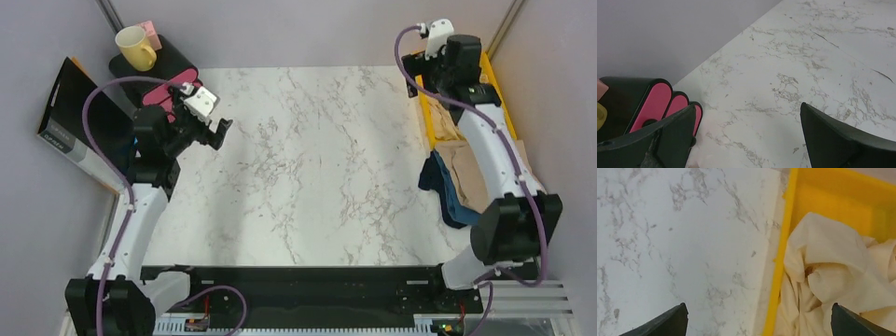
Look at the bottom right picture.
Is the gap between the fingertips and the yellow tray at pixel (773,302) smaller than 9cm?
no
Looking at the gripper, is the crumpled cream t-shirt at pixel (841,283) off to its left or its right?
right
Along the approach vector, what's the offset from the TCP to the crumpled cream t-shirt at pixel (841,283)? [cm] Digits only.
11.3
